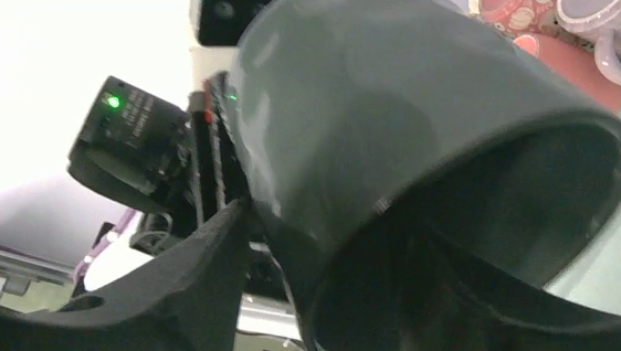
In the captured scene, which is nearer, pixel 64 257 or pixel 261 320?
pixel 261 320

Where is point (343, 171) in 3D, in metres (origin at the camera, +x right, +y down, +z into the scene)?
(0.007, -0.001, 0.101)

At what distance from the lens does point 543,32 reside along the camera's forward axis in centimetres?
48.4

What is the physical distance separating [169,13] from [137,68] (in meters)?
0.097

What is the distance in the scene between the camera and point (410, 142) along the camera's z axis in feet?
0.304

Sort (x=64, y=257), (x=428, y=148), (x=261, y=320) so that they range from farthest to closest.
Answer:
(x=64, y=257) > (x=261, y=320) > (x=428, y=148)

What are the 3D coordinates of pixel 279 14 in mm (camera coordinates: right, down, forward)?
(-9, -46, 135)

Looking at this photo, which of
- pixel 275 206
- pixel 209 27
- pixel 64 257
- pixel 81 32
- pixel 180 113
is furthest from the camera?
pixel 64 257

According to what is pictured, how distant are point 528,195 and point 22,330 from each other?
139mm

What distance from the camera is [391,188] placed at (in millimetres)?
91

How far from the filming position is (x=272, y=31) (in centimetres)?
13.3

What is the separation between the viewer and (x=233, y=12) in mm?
221

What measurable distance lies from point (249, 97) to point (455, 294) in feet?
0.260

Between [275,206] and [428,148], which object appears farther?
[275,206]

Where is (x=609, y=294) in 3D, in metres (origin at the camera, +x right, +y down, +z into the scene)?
(0.282, 0.112, 0.443)

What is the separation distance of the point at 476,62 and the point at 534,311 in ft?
0.182

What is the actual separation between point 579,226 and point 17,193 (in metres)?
0.839

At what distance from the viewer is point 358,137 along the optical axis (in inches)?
3.96

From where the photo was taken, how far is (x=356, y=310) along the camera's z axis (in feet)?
0.459

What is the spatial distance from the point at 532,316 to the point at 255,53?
0.100m

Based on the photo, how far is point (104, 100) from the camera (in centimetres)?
26.7

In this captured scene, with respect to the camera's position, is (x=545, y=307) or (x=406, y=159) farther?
(x=406, y=159)

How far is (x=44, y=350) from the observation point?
0.045 metres
